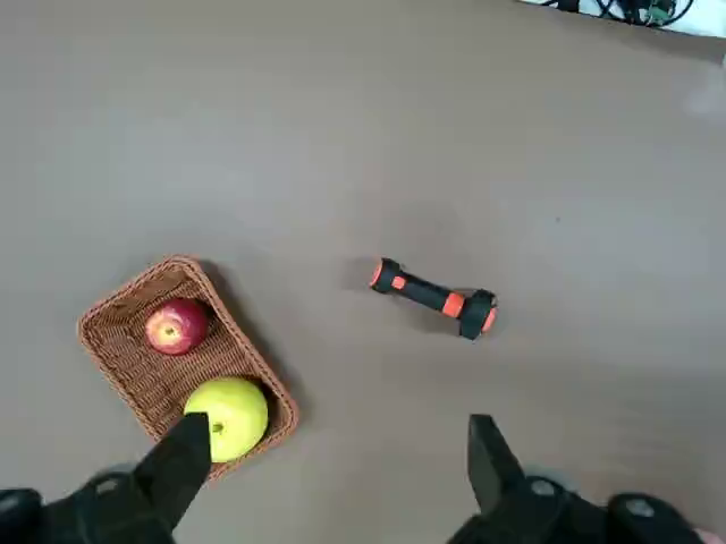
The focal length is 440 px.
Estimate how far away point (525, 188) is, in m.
0.650
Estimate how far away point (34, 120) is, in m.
0.622
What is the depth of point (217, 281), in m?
0.649
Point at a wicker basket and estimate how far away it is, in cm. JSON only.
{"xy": [152, 380], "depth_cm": 64.3}
